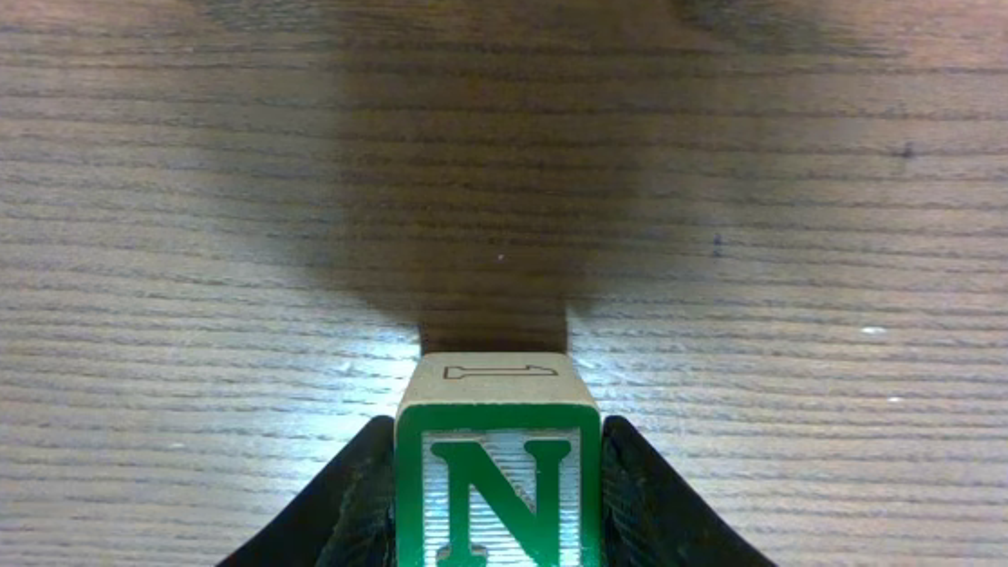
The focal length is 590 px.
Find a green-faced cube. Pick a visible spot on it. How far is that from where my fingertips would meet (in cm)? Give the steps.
Where the fingertips would meet: at (484, 450), depth: about 9.5 cm
Green-faced cube: at (499, 423), depth: about 8.2 cm
Forward = object depth - fingertip depth = 8.2 - 9.5 = -1.3 cm
Right of the fingertips: about 0.2 cm
Down from the fingertips: about -0.9 cm
Straight-line distance = sqrt(forward^2 + right^2 + down^2) = sqrt((-1.3)^2 + 0.2^2 + (-0.9)^2) = 1.6 cm
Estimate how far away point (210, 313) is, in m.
0.114
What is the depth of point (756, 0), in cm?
10.1
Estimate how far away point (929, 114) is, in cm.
10.7
